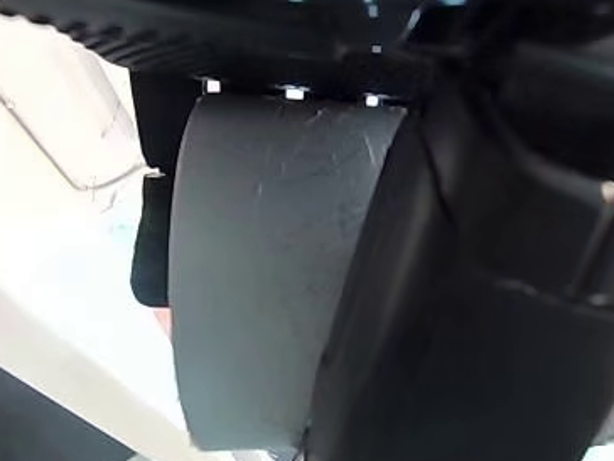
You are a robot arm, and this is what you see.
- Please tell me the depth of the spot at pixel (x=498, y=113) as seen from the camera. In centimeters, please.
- ~4.7 centimeters
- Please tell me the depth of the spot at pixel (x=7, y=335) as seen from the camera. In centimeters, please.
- ~32.4 centimeters
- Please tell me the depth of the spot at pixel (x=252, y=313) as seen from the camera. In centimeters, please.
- ~8.3 centimeters
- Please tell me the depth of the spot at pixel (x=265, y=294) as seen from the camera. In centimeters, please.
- ~8.2 centimeters
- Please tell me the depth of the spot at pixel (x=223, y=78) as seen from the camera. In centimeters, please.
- ~9.0 centimeters
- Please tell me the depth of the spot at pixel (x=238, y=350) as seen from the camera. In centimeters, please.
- ~8.4 centimeters
